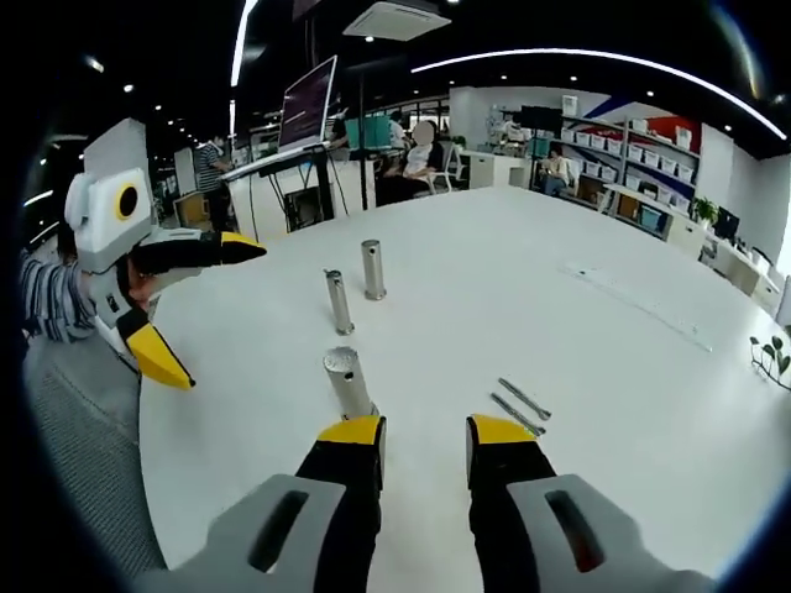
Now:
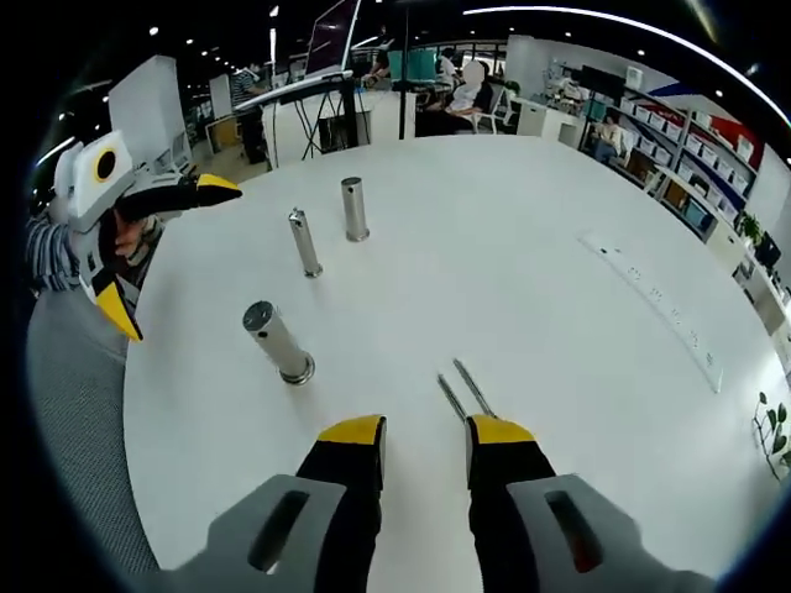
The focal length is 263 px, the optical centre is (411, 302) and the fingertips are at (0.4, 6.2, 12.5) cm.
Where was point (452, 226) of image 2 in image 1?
[454, 277]
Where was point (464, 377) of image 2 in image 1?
[512, 391]
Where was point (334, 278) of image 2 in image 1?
[367, 333]
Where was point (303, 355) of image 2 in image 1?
[370, 401]
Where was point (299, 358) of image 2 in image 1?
[368, 403]
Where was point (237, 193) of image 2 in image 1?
[262, 251]
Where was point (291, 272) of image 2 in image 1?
[322, 332]
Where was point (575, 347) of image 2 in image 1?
[586, 350]
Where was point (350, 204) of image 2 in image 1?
[371, 265]
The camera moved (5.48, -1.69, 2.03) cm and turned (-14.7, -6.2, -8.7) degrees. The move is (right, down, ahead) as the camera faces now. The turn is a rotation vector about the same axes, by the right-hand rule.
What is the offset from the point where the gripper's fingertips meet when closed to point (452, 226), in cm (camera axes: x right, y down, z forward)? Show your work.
In image 1: (454, 277)
Lens distortion: small
Without the rotation = (454, 277) rotated by (14.7, 6.2, 8.7) degrees = (496, 214)
Disparity in x = 496 - 452 = 44 px
Pixels from centre = 496 - 411 = 85 px
Depth = (focal length * move right - pixels from centre * move ahead) / disparity = (263 * 5.48 - 85 * 2.03) / 44 = (1441.24 - 172.55) / 44 = 1268.69 / 44 = 28.8 cm
Right of the camera: about 4.7 cm
Down from the camera: about -8.7 cm
Offset = (right, down, depth) - fingertips = (4.7, -8.7, 28.8) - (0.4, 6.2, 12.5) = (4.3, -14.9, 16.3) cm
If I closed now, would that point be between the fingertips? no
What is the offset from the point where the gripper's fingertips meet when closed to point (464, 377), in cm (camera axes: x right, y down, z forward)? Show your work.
In image 1: (512, 391)
Lens distortion: too large to triangulate
Estimated depth: about 17.0 cm
Right of the camera: about 3.5 cm
Down from the camera: about 5.1 cm
Offset = (right, down, depth) - fingertips = (3.5, 5.1, 17.0) - (0.4, 6.2, 12.5) = (3.1, -1.1, 4.5) cm
If I closed now, would that point be between the fingertips? no
